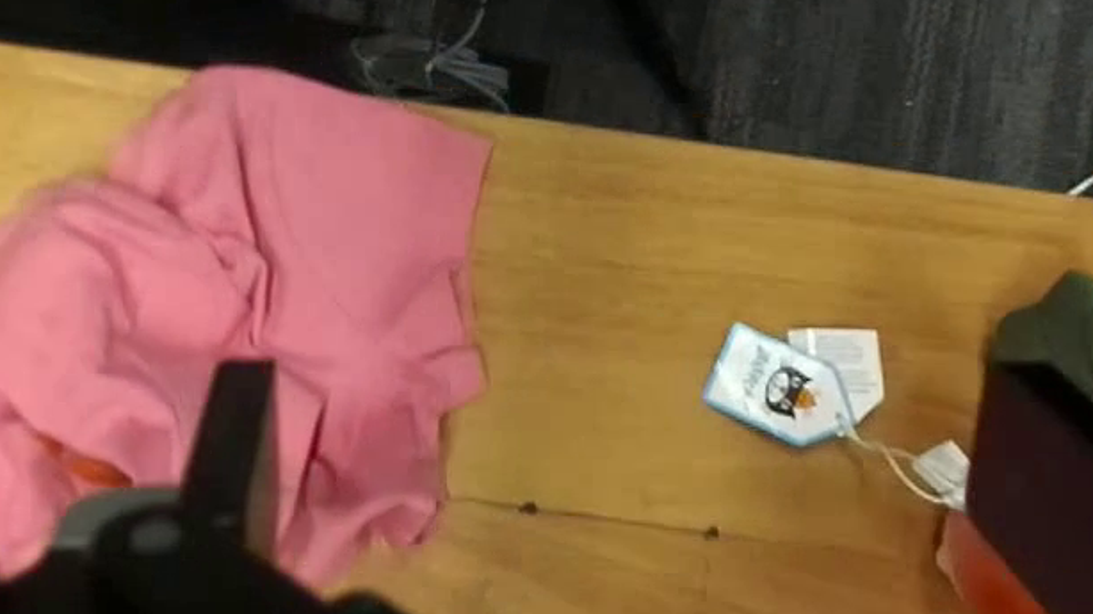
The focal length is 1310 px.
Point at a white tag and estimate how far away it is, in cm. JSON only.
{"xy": [842, 347], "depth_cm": 48.7}
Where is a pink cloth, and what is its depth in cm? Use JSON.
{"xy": [264, 237], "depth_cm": 47.0}
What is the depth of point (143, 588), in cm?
10.8
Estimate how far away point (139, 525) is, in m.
0.12
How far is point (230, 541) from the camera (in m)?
0.12
